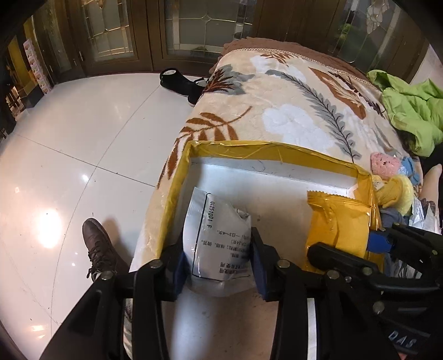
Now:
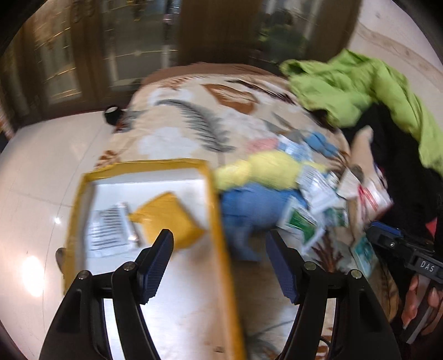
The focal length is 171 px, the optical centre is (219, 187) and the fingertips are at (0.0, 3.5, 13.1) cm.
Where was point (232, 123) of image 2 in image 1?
[353, 125]
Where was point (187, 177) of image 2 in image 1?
[337, 184]
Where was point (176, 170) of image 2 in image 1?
[331, 173]
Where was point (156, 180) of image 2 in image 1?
[305, 178]
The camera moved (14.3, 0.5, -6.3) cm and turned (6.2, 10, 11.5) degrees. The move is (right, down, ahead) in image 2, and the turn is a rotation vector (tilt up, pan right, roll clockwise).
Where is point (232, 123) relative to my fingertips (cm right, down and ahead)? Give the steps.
Same point in image 1: (353, 125)
Lens distortion: too large to triangulate
Depth by eye ~ 32.7 cm
Right of the camera ~ 2.5 cm
Down from the camera ~ -12.8 cm
From the fingertips = (right, down, depth) - fingertips = (2.5, -12.8, 32.7) - (0.0, 3.5, 13.1) = (2.5, -16.3, 19.6) cm
Between the fingers? no
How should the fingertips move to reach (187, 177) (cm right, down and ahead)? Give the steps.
Same point in image 1: (337, 184)
Lens distortion: too large to triangulate
Depth by eye ~ 23.3 cm
Right of the camera = (x - centre x) * depth / focal length = (187 - 219) * 23.3 / 171 = -4.4 cm
Down from the camera = (y - centre y) * depth / focal length = (177 - 187) * 23.3 / 171 = -1.4 cm
From the fingertips = (right, down, depth) - fingertips = (-4.4, -1.4, 23.3) - (0.0, 3.5, 13.1) = (-4.4, -4.9, 10.2) cm
Between the fingers? no
